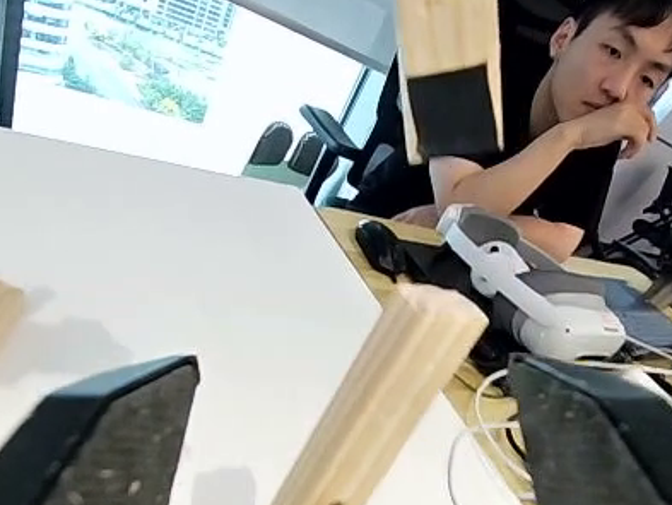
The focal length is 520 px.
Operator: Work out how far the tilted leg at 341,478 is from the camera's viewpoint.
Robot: 18.3 cm
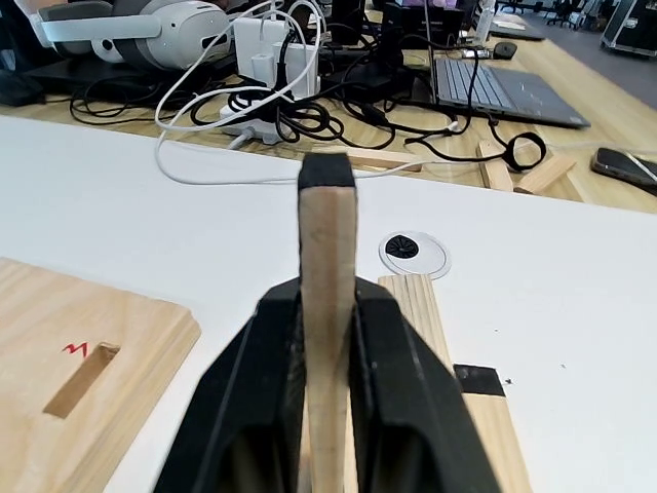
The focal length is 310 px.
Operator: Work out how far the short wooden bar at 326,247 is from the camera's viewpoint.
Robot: 6.7 cm
